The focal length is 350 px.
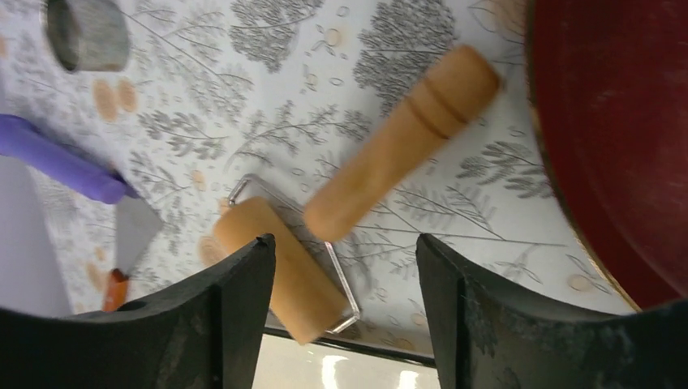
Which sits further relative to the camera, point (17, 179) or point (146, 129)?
point (17, 179)

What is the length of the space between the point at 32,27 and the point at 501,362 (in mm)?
507

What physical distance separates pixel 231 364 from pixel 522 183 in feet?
0.453

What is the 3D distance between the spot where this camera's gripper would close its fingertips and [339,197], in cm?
3.5

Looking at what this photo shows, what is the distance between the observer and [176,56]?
257mm

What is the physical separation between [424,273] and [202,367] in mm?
86

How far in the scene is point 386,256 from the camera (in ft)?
0.686

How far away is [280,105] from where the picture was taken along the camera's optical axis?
21.9cm

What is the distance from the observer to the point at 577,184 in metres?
0.137

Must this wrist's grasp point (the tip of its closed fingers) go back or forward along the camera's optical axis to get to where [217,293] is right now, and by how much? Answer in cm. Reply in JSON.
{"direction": "back", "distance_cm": 6.3}

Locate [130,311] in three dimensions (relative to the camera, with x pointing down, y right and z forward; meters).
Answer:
(0.023, -0.044, 0.070)

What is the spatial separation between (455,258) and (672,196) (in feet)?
0.300

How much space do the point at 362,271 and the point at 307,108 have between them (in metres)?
0.106

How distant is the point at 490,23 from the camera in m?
0.147

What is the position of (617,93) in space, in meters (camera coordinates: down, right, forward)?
(-0.039, 0.100, 0.129)

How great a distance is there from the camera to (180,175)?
296 millimetres

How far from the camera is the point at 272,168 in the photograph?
238 millimetres

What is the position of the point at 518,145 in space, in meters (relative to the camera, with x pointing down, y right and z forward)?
(-0.024, 0.076, 0.155)

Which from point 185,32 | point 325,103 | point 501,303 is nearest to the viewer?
point 501,303

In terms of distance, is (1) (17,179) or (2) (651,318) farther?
(1) (17,179)

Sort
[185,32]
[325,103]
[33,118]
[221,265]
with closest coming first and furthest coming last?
[221,265]
[325,103]
[185,32]
[33,118]

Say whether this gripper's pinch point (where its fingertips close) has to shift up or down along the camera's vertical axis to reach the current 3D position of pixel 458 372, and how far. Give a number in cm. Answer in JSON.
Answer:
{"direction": "down", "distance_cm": 2.9}

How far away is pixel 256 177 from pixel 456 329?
18.6cm

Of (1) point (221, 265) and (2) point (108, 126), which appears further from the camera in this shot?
(2) point (108, 126)

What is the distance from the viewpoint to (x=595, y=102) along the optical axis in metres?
0.133

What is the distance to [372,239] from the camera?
0.211m

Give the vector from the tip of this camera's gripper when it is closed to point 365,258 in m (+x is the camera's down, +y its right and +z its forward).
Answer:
(0.019, 0.012, 0.069)
